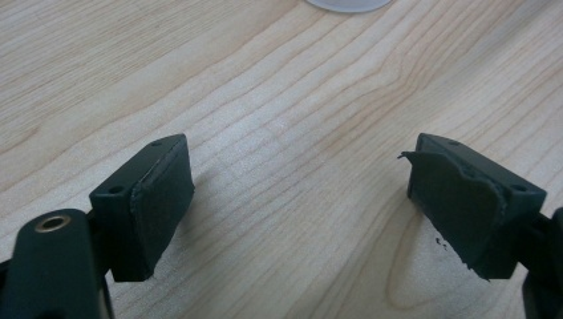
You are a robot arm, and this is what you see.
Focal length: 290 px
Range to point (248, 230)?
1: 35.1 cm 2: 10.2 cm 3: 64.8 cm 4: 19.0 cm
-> 2
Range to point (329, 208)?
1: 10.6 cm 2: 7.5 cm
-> 1
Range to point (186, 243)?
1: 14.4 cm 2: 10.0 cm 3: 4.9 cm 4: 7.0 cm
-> 2
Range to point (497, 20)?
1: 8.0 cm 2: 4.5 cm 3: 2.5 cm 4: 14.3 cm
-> 4
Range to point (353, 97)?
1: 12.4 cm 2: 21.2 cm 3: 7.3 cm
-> 1
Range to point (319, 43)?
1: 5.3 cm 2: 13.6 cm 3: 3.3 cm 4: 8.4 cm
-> 2
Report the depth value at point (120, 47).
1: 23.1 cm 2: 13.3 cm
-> 2
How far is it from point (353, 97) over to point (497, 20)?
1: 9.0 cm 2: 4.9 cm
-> 1
